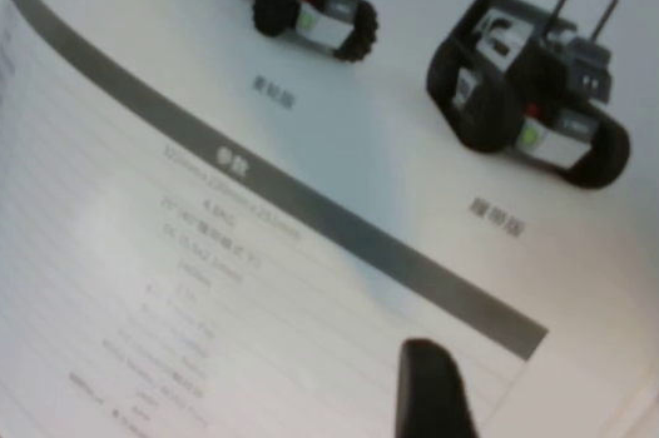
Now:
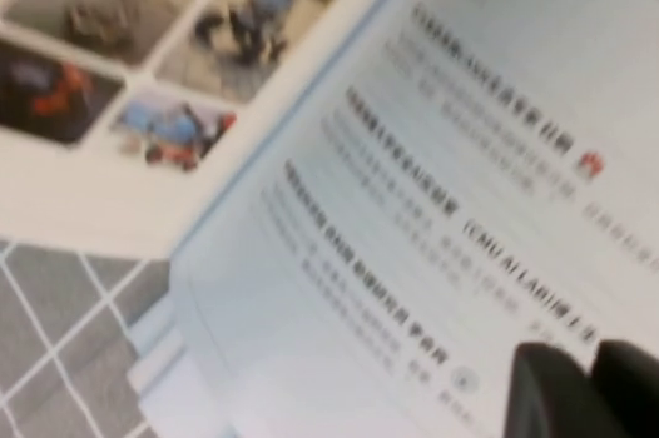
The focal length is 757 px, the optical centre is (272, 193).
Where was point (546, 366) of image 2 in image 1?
on the gripper
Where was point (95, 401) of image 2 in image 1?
out of view
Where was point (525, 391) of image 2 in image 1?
on the gripper
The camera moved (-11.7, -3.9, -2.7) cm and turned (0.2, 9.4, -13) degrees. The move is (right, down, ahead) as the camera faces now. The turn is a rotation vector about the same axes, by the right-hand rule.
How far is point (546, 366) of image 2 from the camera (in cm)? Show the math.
In image 1: it moves with the camera, so can't triangulate
Depth ≈ 10.5 cm
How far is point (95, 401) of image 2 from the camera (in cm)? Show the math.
In image 1: out of view, so can't triangulate
Depth ≈ 30.1 cm
